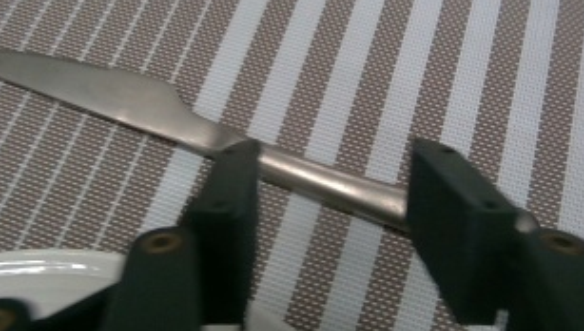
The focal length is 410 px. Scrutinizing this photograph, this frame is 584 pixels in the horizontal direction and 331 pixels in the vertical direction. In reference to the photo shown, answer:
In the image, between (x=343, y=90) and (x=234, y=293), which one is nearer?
(x=234, y=293)

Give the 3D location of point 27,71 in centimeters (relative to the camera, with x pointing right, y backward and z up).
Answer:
(-10.2, -15.7, 3.6)

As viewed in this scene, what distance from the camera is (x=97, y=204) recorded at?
144 mm

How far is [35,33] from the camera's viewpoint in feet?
0.537

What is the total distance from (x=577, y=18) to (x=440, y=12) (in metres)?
0.055

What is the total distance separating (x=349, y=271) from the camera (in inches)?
5.37

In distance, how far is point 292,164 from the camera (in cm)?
14.4

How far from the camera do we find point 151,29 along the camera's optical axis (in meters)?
0.163

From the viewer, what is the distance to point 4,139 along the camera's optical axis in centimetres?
15.1

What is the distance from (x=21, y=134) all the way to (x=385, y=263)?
139 millimetres

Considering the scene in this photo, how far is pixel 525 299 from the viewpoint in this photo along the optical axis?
66mm

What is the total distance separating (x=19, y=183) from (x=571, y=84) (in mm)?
207

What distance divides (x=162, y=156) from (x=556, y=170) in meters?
0.141

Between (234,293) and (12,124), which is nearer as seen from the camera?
(234,293)

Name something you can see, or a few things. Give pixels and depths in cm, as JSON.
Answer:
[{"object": "brown striped placemat", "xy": [369, 14], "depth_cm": 16.3}, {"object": "metal table knife", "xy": [84, 92], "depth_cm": 15.4}]

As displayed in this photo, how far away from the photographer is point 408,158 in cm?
14.7

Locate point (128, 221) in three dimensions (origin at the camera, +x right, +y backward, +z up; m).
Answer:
(-0.056, -0.142, -0.019)

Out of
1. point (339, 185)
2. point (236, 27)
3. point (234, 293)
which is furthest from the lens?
point (236, 27)
